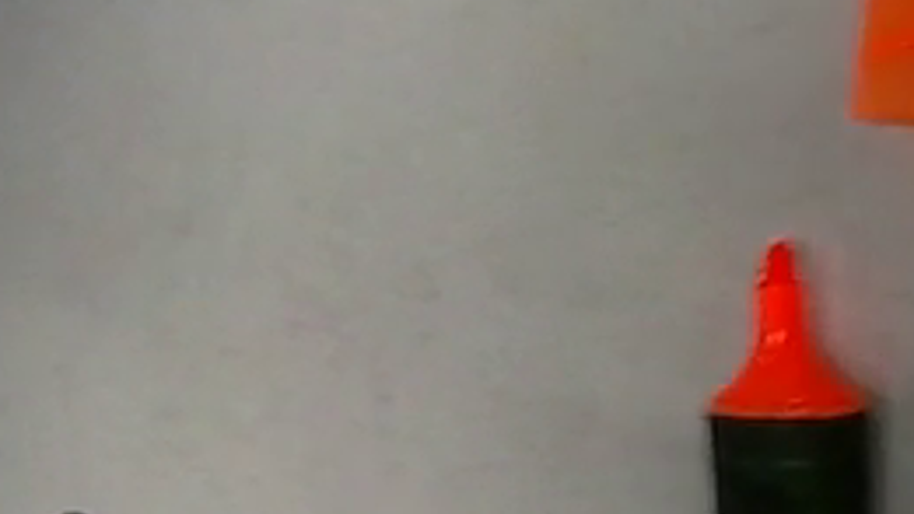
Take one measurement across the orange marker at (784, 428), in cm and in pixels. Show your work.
True size ≈ 2.6 cm
Endpoints: (712, 428), (873, 428)
Apparent size = 873 - 712 = 161 px
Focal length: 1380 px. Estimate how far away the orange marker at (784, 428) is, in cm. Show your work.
Distance = focal length * true size / apparent size = 1380 * 2.6 / 161 = 22.3 cm
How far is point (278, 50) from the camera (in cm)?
30.1
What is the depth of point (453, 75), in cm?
27.1
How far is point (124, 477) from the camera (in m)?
0.36
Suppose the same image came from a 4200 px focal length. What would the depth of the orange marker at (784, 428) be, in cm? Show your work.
Distance = focal length * true size / apparent size = 4200 * 2.6 / 161 = 67.8 cm
